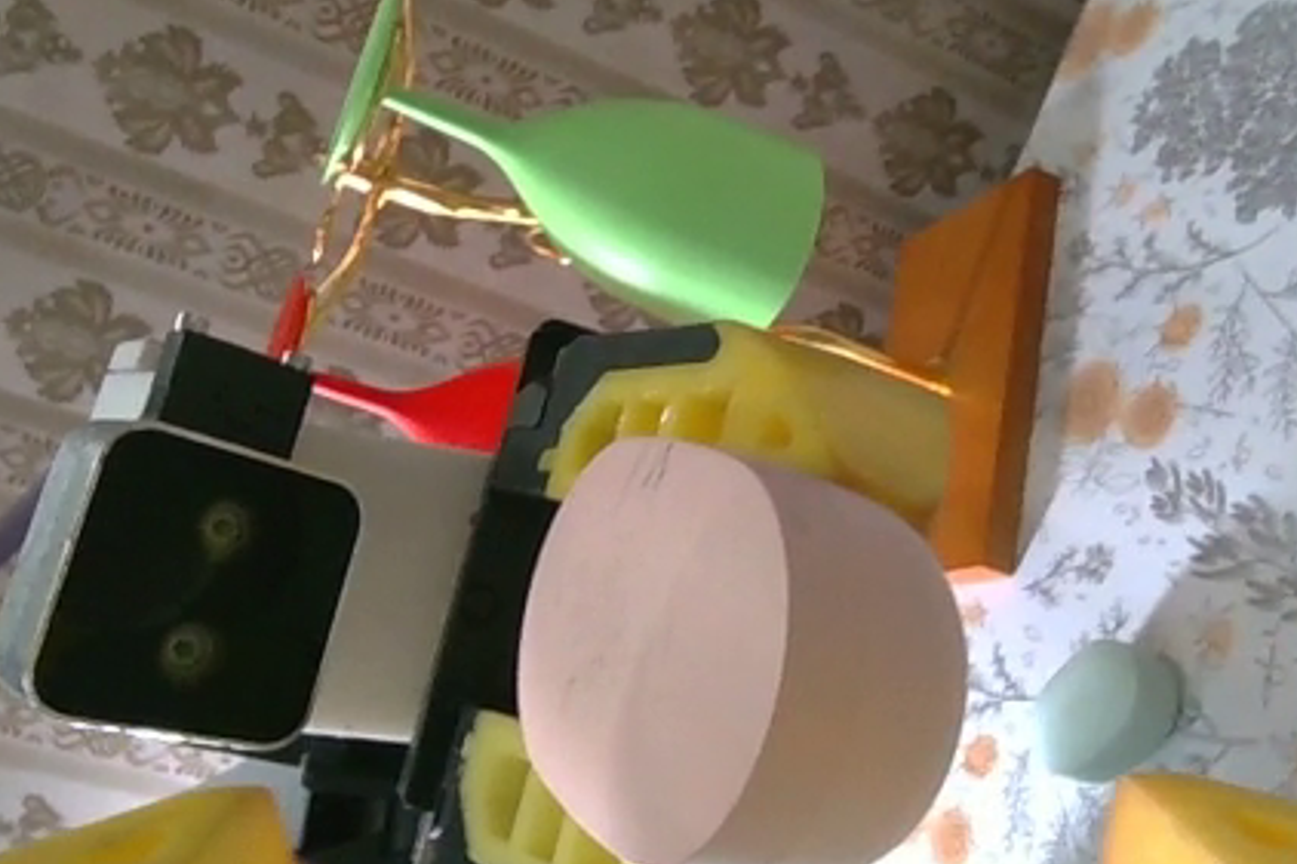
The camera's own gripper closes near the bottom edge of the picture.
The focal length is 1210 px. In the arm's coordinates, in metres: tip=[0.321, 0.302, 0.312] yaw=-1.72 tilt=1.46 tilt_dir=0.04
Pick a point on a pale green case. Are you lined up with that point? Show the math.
Pale green case: pixel (1104, 708)
Going straight down, the gripper lands: right of the image
Error right in the image ≈ -0.174 m
Error up in the image ≈ 0.220 m
Image right, in the arm's axes = (cos(yaw), sin(yaw)) = (cos(-1.72), sin(-1.72)) = (-0.149, -0.989)
Image up, in the arm's axes = (-sin(yaw), cos(yaw)) = (0.989, -0.149)
Move = error right · image right + error up · image up = -0.174 · (-0.149, -0.989) + 0.220 · (0.989, -0.149) = (0.244, 0.139) m
Goal = tip + move = (0.321, 0.302) + (0.244, 0.139) = (0.565, 0.441) m
Length of the move = √(0.244² + 0.139²) = 0.281 m
Lined up (within 0.02 m)? 0.281 ≥ 0.02, so no
